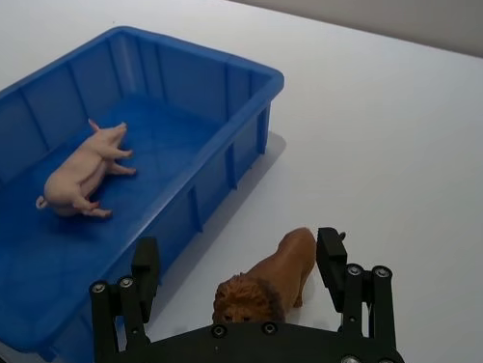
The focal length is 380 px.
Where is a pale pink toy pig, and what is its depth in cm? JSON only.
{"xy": [79, 180], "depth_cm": 27.9}
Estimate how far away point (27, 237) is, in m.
0.274
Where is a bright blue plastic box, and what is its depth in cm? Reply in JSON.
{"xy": [209, 190], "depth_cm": 26.7}
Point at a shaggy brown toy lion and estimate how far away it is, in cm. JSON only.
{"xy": [279, 274], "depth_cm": 19.7}
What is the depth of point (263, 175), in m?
0.317
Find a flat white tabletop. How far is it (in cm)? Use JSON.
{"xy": [421, 155], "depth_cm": 33.0}
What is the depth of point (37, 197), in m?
0.301
